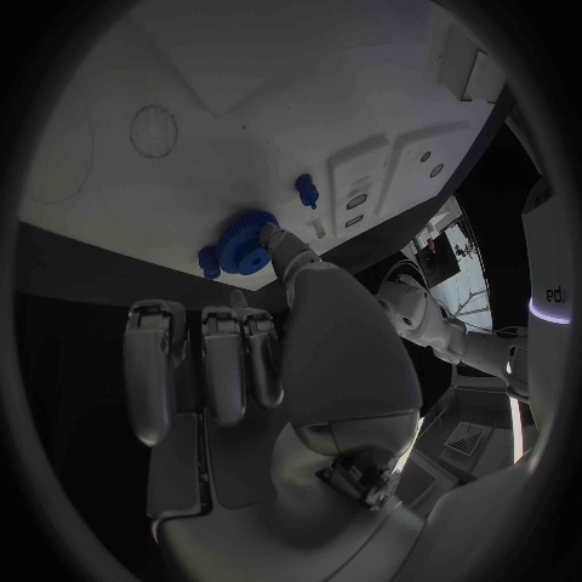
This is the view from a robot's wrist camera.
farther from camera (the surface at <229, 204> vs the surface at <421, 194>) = the surface at <421, 194>
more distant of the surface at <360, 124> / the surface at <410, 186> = the surface at <410, 186>
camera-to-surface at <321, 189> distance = 129 millimeters
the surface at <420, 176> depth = 136 millimeters
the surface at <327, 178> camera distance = 119 millimeters
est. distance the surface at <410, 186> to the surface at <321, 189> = 131 millimeters
